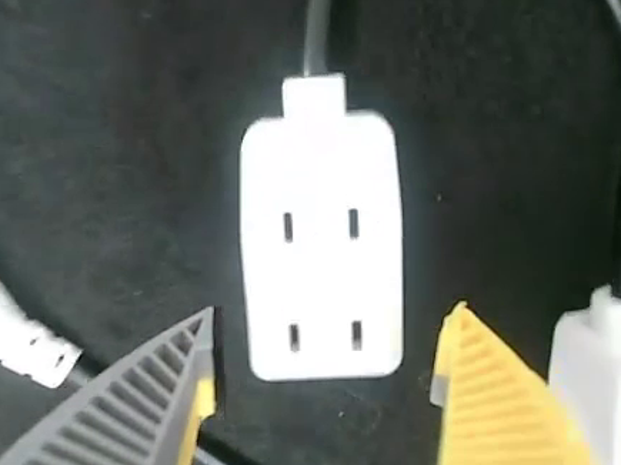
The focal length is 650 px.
Operator: camera to pixel x=273, y=47 distance pls
[A] 24.7 cm [B] 12.6 cm [C] 48.2 cm
Robot: B
Operator: how far away is pixel x=418, y=7 from the camera in this shot
[A] 3.3 cm [B] 12.5 cm [C] 8.1 cm [D] 5.2 cm
Robot: B
Operator: Give the depth of pixel x=491, y=111 relative to the camera.
[A] 23.8 cm [B] 13.1 cm
Robot: B
